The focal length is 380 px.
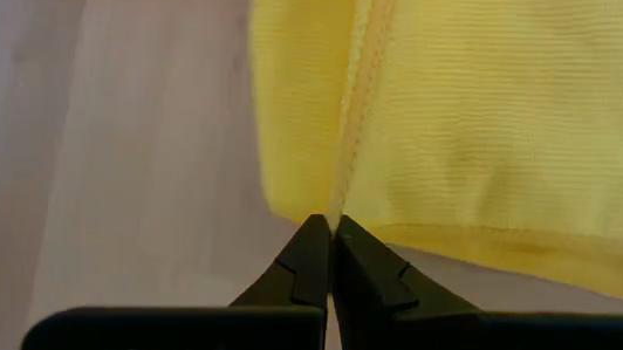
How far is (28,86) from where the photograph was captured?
16.1 cm

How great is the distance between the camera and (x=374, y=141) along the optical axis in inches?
5.15

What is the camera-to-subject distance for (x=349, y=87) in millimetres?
133

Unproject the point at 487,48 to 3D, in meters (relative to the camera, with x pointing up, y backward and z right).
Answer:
(0.042, -0.126, 0.058)

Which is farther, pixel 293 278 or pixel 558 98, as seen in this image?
pixel 558 98

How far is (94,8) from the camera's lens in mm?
155

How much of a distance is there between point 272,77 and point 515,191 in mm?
91

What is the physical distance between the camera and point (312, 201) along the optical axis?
13.6cm

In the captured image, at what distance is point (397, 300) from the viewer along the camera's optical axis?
0.062m

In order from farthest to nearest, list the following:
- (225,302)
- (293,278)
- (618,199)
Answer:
1. (225,302)
2. (618,199)
3. (293,278)

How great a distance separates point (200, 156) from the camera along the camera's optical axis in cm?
15.0

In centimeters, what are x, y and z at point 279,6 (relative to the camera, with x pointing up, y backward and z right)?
(6.1, -13.7, -1.2)

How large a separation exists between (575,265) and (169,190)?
5.89 inches

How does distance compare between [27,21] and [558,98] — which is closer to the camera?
[558,98]

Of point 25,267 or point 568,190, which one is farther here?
point 25,267

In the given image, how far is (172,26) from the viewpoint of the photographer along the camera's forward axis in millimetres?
151

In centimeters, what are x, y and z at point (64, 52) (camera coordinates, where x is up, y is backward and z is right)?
(5.3, -15.8, -10.7)

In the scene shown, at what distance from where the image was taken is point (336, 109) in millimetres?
134

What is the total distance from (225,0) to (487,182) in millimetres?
118

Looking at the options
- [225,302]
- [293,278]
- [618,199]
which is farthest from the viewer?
[225,302]

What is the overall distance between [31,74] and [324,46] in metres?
0.131

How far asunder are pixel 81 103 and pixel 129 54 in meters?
0.030

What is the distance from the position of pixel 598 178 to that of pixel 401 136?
0.062 metres
